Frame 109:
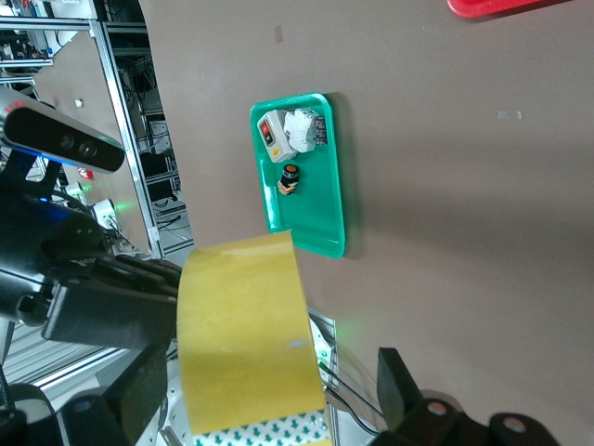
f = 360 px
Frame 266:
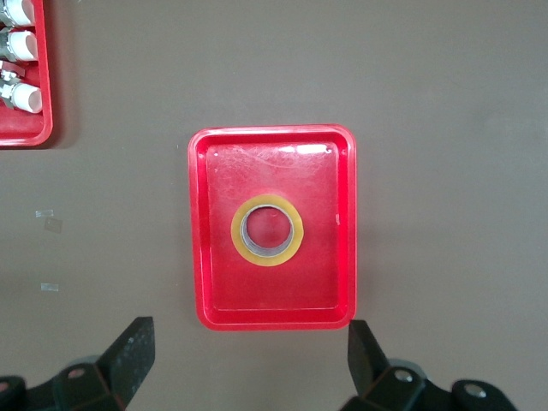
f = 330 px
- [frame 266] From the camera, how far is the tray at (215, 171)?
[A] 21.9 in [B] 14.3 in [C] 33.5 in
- [A] 21.9 in
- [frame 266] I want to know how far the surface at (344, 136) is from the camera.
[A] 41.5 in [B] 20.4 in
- [B] 20.4 in
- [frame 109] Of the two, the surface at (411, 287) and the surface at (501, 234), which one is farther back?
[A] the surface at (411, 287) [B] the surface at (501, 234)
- [A] the surface at (411, 287)
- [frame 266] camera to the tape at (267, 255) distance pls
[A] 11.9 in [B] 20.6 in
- [B] 20.6 in
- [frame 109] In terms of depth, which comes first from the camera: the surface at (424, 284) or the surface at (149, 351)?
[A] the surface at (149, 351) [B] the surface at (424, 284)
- [A] the surface at (149, 351)
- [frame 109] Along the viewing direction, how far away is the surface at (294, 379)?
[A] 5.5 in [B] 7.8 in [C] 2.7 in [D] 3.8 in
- [A] 5.5 in
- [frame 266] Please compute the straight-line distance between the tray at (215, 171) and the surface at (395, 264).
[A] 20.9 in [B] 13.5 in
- [B] 13.5 in
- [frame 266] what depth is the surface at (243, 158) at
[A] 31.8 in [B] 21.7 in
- [B] 21.7 in
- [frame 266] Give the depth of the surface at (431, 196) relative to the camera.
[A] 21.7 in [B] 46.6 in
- [A] 21.7 in
